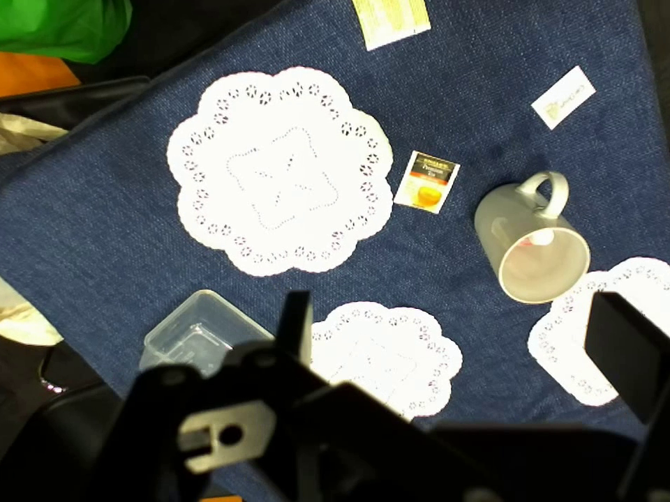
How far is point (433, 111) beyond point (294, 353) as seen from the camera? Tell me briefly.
About 41.4 centimeters.
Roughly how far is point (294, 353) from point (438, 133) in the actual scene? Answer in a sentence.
It comes to 46.7 centimeters.
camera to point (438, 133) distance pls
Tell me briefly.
Depth: 54.9 centimeters.
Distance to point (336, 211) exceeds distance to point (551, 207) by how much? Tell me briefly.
About 10.9 centimeters further away.
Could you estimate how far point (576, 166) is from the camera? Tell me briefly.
Maybe 57.7 centimeters.
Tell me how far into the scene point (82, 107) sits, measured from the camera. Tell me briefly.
Maybe 78.2 centimeters.
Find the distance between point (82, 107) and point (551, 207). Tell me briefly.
Looks like 67.9 centimeters.
